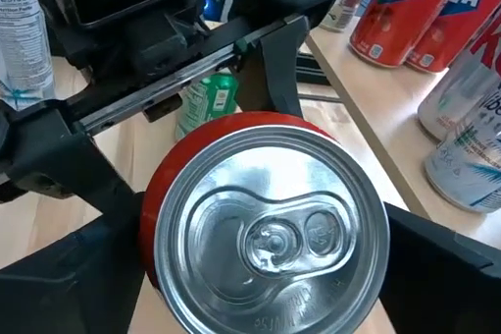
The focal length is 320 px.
Teleop question: on the wrist feed, do I drive up or down to aim at the red canned beverage @ column 405, row 5?
up
Teleop question: on the wrist feed, do I drive up or down to aim at the white can @ column 4, row 8?
up
Please estimate the fingertips' distance from the Diet Coke can @ column 264, row 232.
1.4 in
How far should the hand move laterally to line up with the red canned beverage @ column 405, row 5?
6.1 in right
Relative to my fingertips, how far to the side is the white can @ column 4, row 8?
8.0 in left
